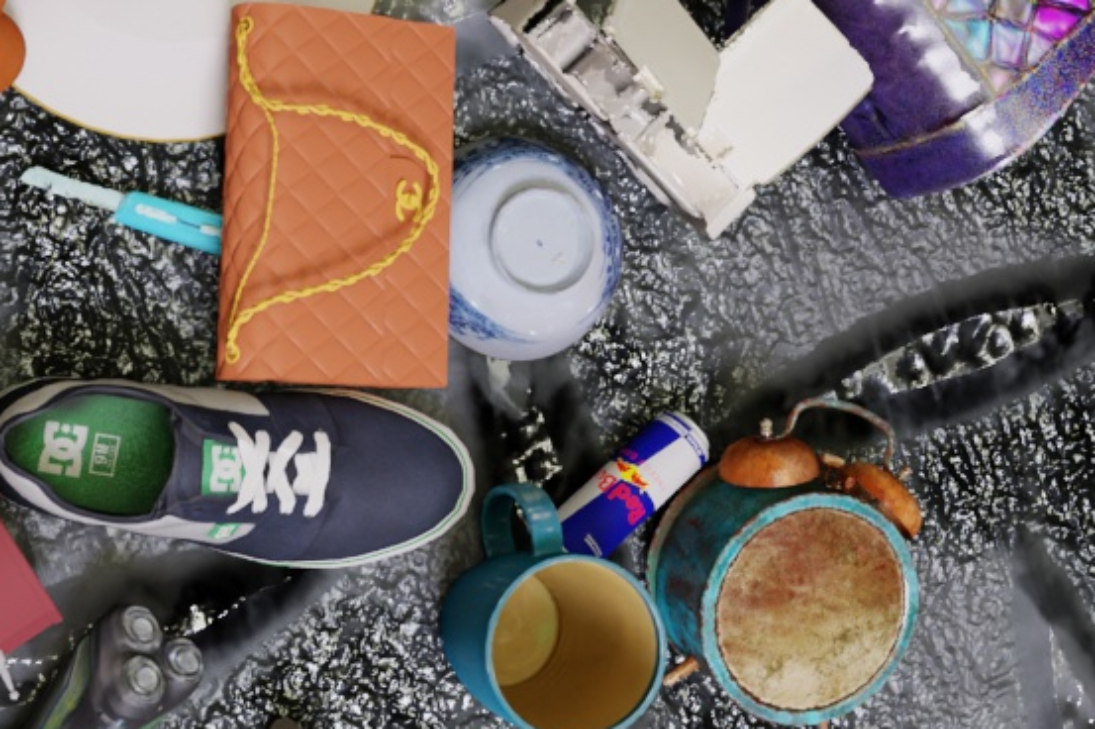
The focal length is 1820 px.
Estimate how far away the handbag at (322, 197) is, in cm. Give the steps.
Endpoints: (344, 11), (329, 385)
True size ≈ 17.5 cm
Apparent size = sqrt((344 - 329)^2 + (385 - 11)^2) = 374 px
Depth = focal length * true size / apparent size = 1820 * 17.5 / 374 = 85.2 cm
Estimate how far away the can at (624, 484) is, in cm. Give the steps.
Endpoints: (565, 548), (698, 426)
True size ≈ 8.9 cm
Apparent size = sqrt((698 - 565)^2 + (548 - 426)^2) = 180 px
Depth = focal length * true size / apparent size = 1820 * 8.9 / 180 = 90.0 cm
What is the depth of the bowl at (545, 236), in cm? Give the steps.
Endpoints: (522, 140), (522, 361)
True size ≈ 10.9 cm
Apparent size = 361 - 140 = 221 px
Depth = focal length * true size / apparent size = 1820 * 10.9 / 221 = 89.8 cm
